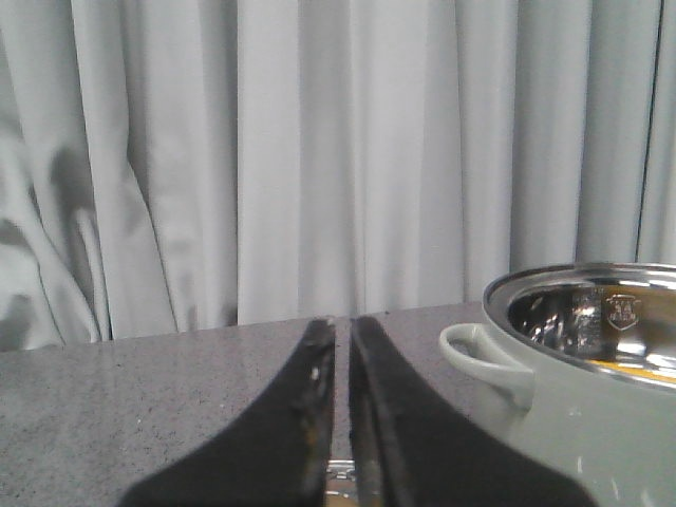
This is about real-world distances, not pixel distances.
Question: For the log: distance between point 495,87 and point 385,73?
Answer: about 15.9 centimetres

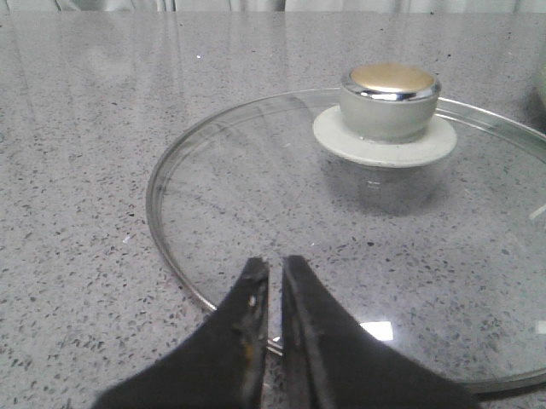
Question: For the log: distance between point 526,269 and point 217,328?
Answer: about 16.1 centimetres

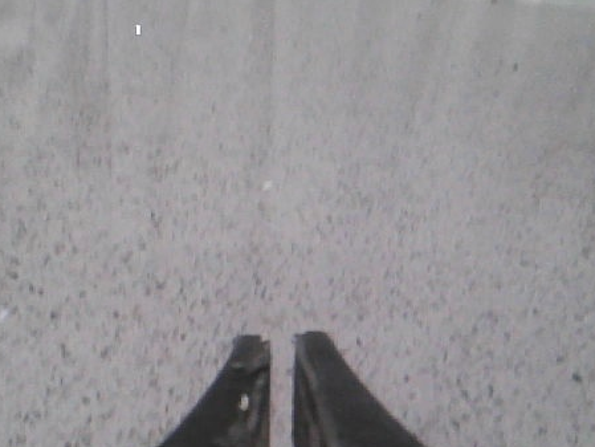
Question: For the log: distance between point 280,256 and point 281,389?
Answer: about 6.2 centimetres

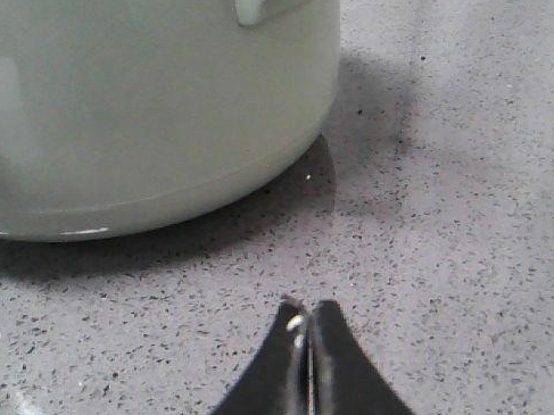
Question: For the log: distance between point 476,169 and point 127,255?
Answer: about 18.1 centimetres

